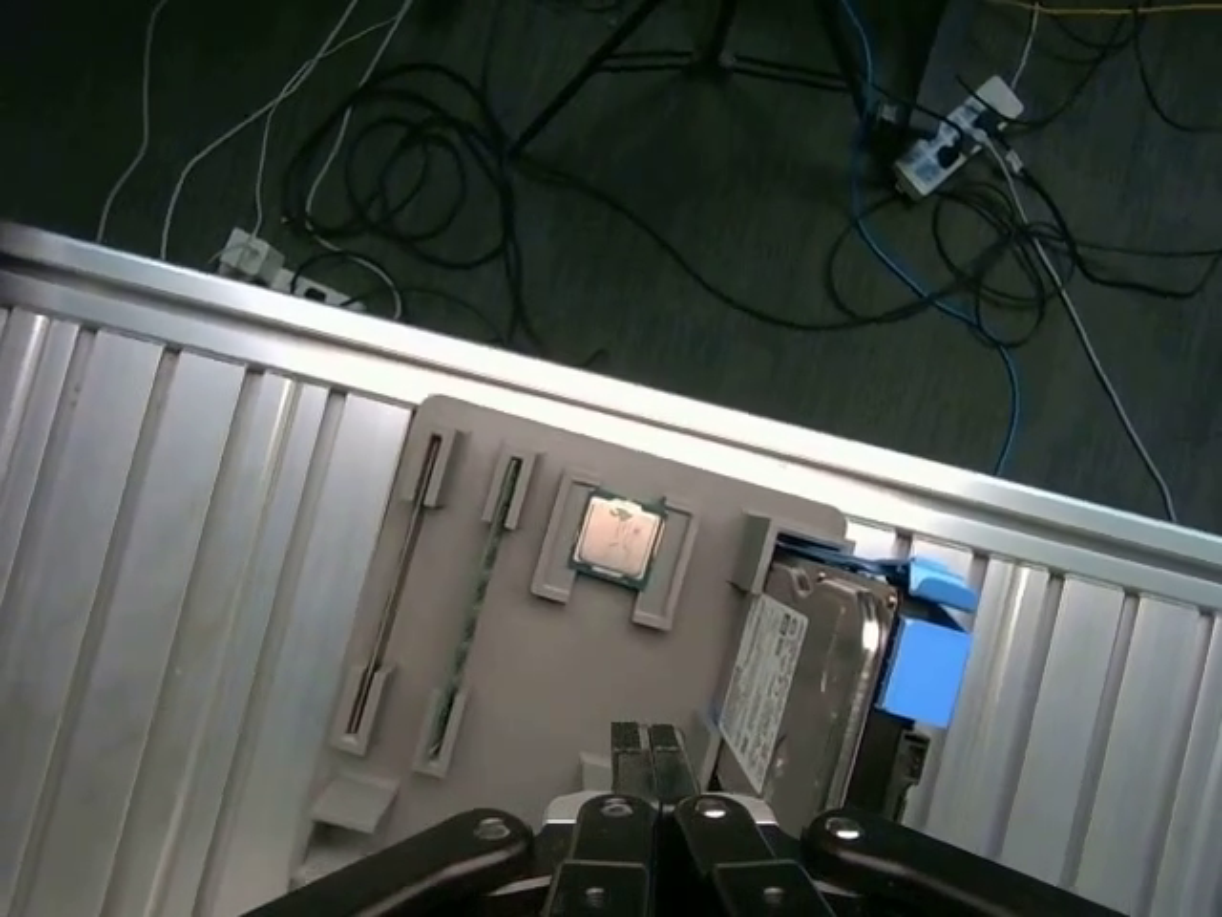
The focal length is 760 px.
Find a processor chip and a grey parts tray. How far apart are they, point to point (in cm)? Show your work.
Processor chip: pixel (621, 530), depth ≈ 33.7 cm
Grey parts tray: pixel (499, 650), depth ≈ 34.4 cm
Gap in the image plane ≈ 7.9 cm
Depth gap = 34.4 - 33.7 = 0.7 cm
Distance = sqrt(gap in the image plane^2 + depth gap^2) = sqrt(7.9^2 + 0.7^2) = 7.9 cm
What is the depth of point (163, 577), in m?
0.346
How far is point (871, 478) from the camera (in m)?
0.365
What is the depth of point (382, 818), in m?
0.323
